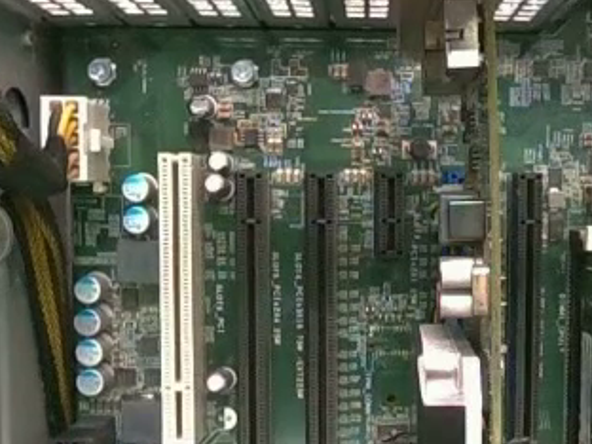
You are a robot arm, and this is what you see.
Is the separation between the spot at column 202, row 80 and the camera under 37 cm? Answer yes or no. yes
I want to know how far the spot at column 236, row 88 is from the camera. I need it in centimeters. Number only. 23.1
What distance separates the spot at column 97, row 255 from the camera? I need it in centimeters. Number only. 23.5
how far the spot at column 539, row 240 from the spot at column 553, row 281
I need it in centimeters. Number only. 1.6
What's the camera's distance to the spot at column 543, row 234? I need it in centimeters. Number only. 22.2
